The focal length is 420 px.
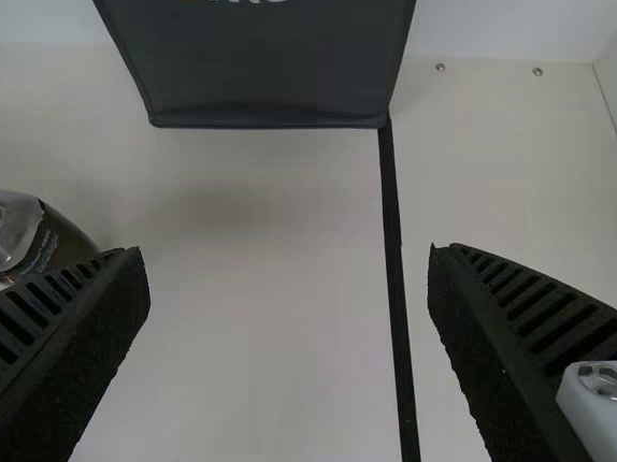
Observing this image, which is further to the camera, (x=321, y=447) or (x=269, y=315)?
(x=269, y=315)

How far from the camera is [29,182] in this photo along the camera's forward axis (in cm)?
49.2

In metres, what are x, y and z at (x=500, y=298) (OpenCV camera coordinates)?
(0.040, 0.014, 0.088)

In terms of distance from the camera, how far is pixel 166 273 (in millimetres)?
449

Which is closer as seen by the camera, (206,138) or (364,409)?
(364,409)

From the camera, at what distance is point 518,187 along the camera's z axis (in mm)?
508

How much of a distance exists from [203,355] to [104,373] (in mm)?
341

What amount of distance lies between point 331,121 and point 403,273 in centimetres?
20.8

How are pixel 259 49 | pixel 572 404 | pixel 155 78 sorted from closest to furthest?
pixel 572 404, pixel 259 49, pixel 155 78

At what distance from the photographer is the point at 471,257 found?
103 mm

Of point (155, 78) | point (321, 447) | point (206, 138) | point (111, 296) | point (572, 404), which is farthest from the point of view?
point (206, 138)

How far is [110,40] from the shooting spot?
577 millimetres

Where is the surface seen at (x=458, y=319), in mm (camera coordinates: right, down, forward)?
(34, 20, 94)

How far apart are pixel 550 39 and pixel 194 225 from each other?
0.534 metres

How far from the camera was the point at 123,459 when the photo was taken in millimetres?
376

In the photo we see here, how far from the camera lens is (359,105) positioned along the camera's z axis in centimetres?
50.6

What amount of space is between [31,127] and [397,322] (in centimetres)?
49.6

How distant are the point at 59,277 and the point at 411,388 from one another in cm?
37.7

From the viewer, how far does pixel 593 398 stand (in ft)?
0.195

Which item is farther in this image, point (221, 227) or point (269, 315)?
point (221, 227)

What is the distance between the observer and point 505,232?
482mm

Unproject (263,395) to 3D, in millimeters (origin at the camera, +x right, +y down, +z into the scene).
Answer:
(-42, 157, 401)

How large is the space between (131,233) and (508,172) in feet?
1.485
